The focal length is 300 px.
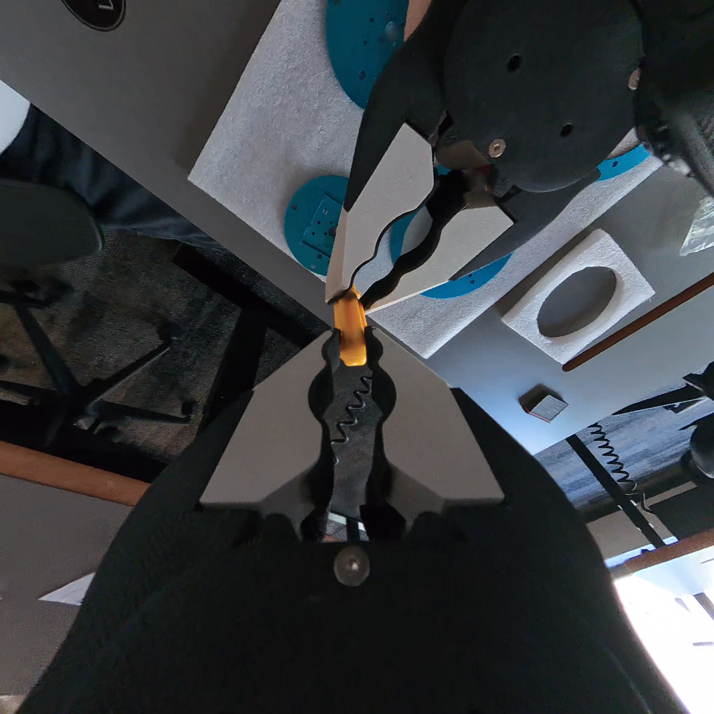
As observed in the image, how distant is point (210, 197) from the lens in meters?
0.231

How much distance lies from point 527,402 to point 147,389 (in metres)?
1.357

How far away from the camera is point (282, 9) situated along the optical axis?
0.174 meters

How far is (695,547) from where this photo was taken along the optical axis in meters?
0.787

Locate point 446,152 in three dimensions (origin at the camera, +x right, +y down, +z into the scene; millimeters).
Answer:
(40, -93, 136)

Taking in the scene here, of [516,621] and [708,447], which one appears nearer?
[516,621]

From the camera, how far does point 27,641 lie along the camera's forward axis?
596 mm

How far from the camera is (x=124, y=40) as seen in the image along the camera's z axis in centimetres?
17.6

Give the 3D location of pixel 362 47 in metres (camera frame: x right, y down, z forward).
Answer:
(0.003, -0.192, 0.186)

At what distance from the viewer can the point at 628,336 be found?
37.5cm

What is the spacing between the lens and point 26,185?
29.3cm

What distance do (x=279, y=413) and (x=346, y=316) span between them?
0.087 m

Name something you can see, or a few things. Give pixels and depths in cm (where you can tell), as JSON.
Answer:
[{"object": "plastic bag", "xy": [701, 228], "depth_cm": 28.5}, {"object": "disc", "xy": [309, 228], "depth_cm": 24.4}, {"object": "blue ring", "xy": [463, 286]}, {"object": "small box", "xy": [543, 405], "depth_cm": 42.6}]

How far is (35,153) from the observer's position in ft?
0.965

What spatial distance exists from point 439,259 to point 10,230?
443mm

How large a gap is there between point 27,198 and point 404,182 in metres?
0.399

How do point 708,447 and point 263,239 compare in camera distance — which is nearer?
point 263,239

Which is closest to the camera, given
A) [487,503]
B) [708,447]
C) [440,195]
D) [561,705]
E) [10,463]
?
[561,705]
